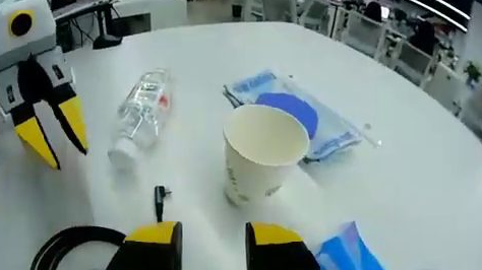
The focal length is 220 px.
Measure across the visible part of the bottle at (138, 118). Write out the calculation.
Actual span ~ 5.9 cm
Edge pixels: (118, 109), (161, 129)
Span in the image = sqrt((161 - 118)**2 + (129 - 109)**2) = 47 px
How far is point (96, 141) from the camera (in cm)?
27.0
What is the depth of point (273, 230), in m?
0.088
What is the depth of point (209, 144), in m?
0.277
